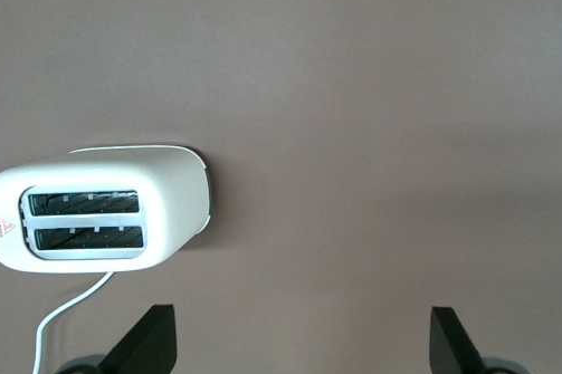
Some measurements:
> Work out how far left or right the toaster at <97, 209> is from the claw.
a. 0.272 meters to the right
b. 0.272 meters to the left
b
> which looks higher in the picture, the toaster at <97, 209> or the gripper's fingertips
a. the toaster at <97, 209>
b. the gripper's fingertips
a
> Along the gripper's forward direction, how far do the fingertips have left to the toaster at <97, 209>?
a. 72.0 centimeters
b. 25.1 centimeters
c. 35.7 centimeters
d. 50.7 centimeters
c
